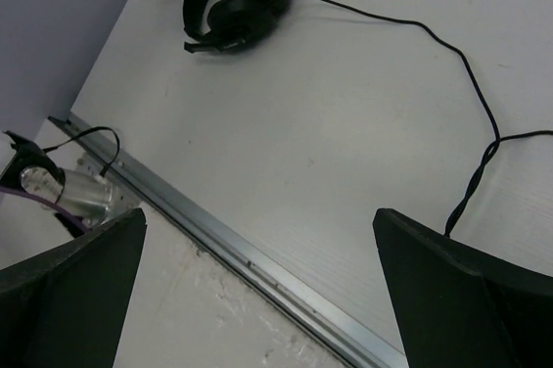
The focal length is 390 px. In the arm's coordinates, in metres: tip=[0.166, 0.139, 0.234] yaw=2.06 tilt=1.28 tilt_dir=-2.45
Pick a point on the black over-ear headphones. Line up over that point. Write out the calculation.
Black over-ear headphones: pixel (240, 20)
Going straight down, the gripper lands at: (412, 267)
Error right in the image ≈ -0.158 m
Error up in the image ≈ 0.312 m
Image right, in the arm's axes = (cos(yaw), sin(yaw)) = (cos(2.06), sin(2.06)) = (-0.470, 0.883)
Image up, in the arm's axes = (-sin(yaw), cos(yaw)) = (-0.883, -0.470)
Move = error right · image right + error up · image up = -0.158 · (-0.470, 0.883) + 0.312 · (-0.883, -0.470) = (-0.201, -0.286) m
Goal = tip + move = (0.166, 0.139) + (-0.201, -0.286) = (-0.035, -0.147) m
Length of the move = √((-0.201)² + (-0.286)²) = 0.350 m
Lined up before the move (within 0.02 m)? 0.350 ≥ 0.02, so no
